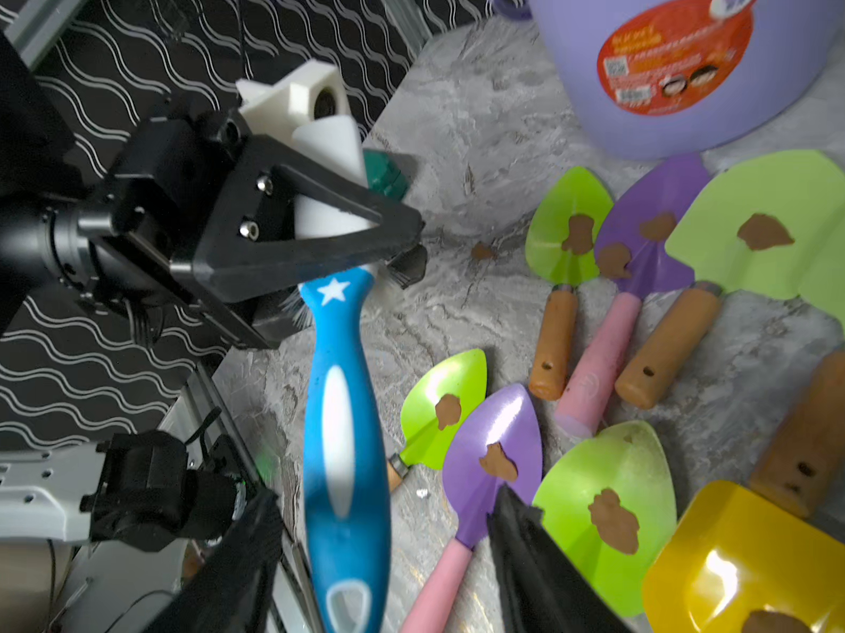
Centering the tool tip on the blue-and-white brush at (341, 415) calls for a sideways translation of 0.02 m left.
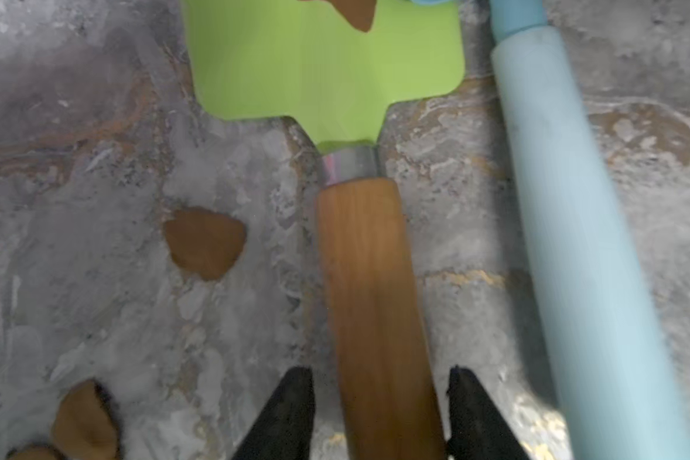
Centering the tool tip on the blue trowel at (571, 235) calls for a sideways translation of 0.04 m right.
